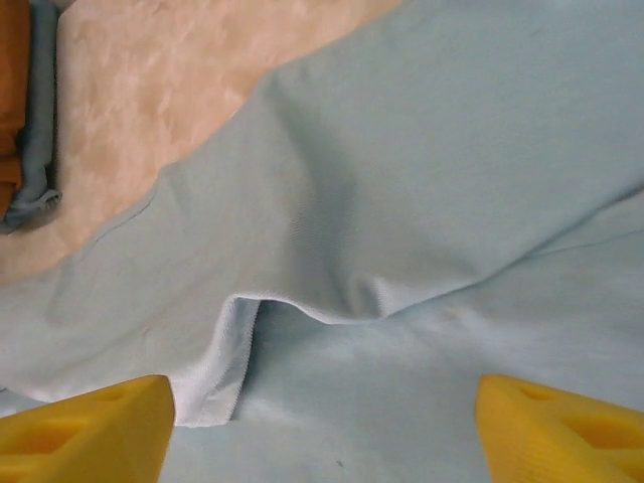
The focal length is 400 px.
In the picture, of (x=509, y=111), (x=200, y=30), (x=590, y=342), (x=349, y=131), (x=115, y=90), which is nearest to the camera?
(x=590, y=342)

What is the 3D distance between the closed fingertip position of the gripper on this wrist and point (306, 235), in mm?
134

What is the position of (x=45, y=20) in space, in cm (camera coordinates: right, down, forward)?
(-34.7, -28.3, 49.3)

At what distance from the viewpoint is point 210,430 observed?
0.969ft

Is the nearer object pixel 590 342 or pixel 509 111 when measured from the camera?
pixel 590 342

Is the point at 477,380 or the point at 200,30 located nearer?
the point at 477,380

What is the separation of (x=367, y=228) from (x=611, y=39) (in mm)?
154

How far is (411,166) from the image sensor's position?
0.237m

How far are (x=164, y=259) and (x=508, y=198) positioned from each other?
0.277 meters

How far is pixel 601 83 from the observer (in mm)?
191

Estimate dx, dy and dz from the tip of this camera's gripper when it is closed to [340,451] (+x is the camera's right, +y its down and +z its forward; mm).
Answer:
(11, 89, 144)

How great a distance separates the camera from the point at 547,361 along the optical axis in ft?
0.614

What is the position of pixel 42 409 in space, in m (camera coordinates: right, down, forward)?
(-0.052, 0.030, 0.073)

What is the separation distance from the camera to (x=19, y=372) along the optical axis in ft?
1.237

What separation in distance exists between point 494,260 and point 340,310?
8.4 cm

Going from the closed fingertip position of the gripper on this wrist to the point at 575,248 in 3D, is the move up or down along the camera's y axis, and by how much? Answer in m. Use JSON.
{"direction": "up", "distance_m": 0.034}

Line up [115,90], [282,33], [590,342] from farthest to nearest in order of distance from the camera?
[115,90] > [282,33] > [590,342]

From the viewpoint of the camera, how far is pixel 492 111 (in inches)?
8.50

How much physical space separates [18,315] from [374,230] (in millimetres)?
407

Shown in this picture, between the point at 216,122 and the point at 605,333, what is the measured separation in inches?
11.91

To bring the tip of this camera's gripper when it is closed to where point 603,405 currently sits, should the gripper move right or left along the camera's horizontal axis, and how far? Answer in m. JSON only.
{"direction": "right", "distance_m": 0.052}

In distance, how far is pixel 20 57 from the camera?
44.6cm

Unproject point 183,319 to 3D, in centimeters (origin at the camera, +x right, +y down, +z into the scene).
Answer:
(-9.7, 5.1, 27.5)

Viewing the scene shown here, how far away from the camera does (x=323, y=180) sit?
10.10 inches

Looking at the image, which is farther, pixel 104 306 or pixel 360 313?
pixel 104 306

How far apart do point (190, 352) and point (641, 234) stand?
0.789 feet

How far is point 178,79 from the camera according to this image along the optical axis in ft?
1.204
